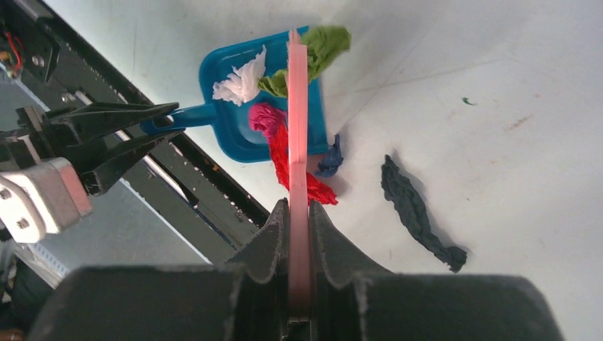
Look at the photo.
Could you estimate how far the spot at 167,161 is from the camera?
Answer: Looks like 42.2 cm.
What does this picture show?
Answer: A gripper's camera looks down at a pale surface where crumpled scraps of several colours lie in and around a blue dustpan-like tray, which another gripper is holding by its handle.
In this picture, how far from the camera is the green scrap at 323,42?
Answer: Roughly 26.7 cm from the viewpoint.
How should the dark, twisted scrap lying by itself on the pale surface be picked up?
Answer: Pinch it gently around its middle.
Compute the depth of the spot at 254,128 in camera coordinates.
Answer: It's 32.8 cm away.
